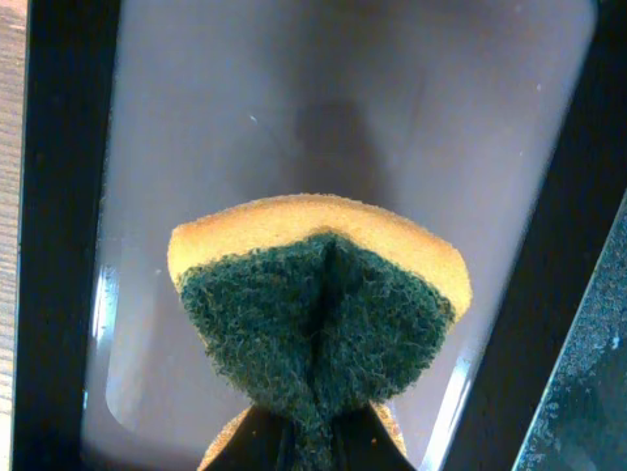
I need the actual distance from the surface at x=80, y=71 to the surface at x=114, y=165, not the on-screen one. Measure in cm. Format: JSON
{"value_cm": 3.8}
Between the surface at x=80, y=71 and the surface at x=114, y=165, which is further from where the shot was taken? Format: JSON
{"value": "surface at x=114, y=165"}
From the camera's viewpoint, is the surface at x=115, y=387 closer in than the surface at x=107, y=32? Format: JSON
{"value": false}
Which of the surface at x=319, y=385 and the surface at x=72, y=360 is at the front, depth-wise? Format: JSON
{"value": "surface at x=319, y=385"}
